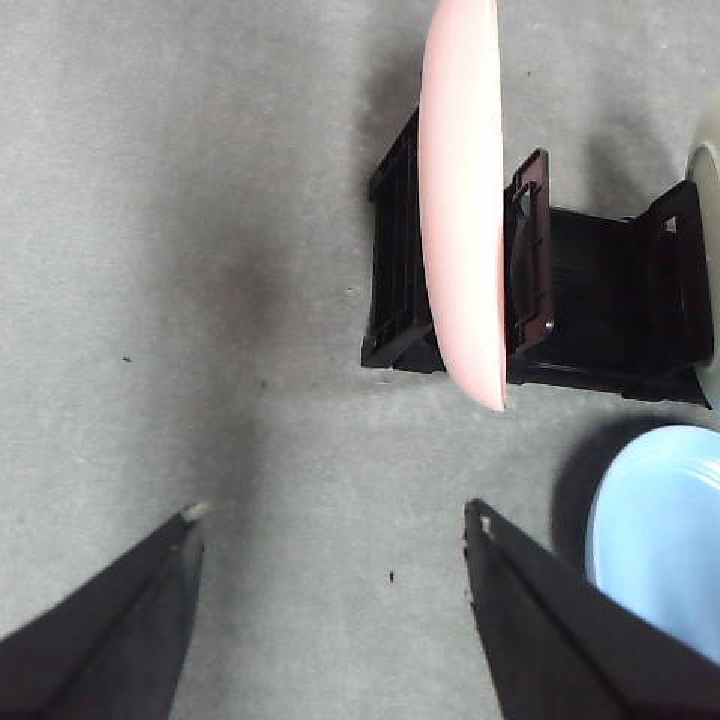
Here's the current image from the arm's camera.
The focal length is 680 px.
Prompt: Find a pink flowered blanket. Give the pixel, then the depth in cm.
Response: There isn't a pink flowered blanket in this view.

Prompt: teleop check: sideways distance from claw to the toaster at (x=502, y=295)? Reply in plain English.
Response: I can't see the toaster here.

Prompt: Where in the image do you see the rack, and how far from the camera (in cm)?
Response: (x=594, y=300), 43.4 cm

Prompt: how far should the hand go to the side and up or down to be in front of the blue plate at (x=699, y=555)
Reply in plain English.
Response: 21.6 cm to the right and 18.1 cm down should do it.

